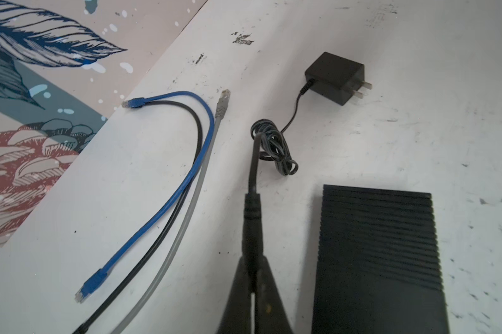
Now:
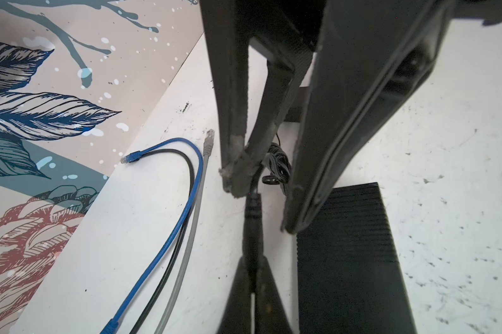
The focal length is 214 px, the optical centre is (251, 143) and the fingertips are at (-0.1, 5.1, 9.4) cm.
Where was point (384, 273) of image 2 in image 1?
[423, 299]
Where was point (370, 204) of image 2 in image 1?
[418, 218]
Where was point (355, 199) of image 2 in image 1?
[400, 208]
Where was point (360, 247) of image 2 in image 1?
[397, 263]
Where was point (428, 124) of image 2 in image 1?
[497, 135]
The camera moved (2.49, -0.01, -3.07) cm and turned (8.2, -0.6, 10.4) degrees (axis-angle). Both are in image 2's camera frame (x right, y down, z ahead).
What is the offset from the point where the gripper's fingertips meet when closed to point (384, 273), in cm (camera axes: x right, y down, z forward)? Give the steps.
Match in image 1: (423, 299)
Lens distortion: small
Without the rotation = (423, 299) rotated by (-8.2, 0.6, -10.4) degrees = (479, 313)
Shift in x = 479 - 384 = 95 px
Pixels from centre = 479 - 251 = 228 px
Depth = (focal length · move right - pixels from centre · move ahead) / shift = (214 · 2.49 - 228 · (-3.07)) / 95 = (532.86 - (-699.96)) / 95 = 1232.82 / 95 = 13.0 cm
Right of the camera ≈ 8.2 cm
Down from the camera ≈ 7.5 cm
Offset = (right, down, depth) - fingertips = (8.2, 7.5, 13.0) - (-0.1, 5.1, 9.4) = (8.3, 2.4, 3.6) cm
Would closing now pinch that exact spot? no
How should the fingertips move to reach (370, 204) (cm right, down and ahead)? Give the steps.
Match in image 1: (418, 218)
Lens distortion: small
Without the rotation = (418, 218) rotated by (-8.2, 0.6, -10.4) degrees = (445, 221)
Shift in x = 445 - 370 = 75 px
Pixels from centre = 445 - 251 = 194 px
Depth = (focal length · move right - pixels from centre · move ahead) / shift = (214 · 2.49 - 194 · (-3.07)) / 75 = (532.86 - (-595.58)) / 75 = 1128.44 / 75 = 15.0 cm
Right of the camera ≈ 8.4 cm
Down from the camera ≈ 4.1 cm
Offset = (right, down, depth) - fingertips = (8.4, 4.1, 15.0) - (-0.1, 5.1, 9.4) = (8.5, -1.0, 5.6) cm
Would closing now pinch that exact spot? no
